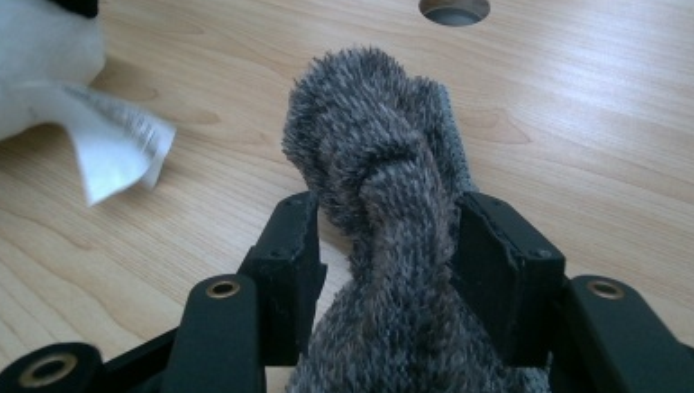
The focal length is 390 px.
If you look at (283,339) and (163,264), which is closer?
(283,339)

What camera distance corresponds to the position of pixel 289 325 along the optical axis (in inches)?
2.90

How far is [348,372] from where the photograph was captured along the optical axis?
109 millimetres

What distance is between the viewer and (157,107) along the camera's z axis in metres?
0.24

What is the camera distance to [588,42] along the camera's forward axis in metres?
0.24

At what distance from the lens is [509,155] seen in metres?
0.20

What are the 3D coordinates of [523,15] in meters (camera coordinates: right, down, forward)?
(0.121, -0.124, 0.264)

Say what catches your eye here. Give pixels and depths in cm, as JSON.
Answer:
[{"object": "sock", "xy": [374, 130], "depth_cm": 13.1}]

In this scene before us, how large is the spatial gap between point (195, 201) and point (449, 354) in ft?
0.49

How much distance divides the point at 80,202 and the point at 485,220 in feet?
0.69

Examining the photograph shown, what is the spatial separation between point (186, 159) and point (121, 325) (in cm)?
9.0

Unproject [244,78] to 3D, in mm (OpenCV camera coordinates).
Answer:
(-65, -75, 250)

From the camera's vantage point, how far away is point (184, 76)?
0.840 feet

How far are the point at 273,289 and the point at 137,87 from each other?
0.769 feet

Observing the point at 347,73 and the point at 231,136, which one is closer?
the point at 347,73

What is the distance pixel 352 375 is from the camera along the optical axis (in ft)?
0.35

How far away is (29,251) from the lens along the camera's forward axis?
19.3 cm

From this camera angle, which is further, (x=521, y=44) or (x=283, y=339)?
(x=521, y=44)
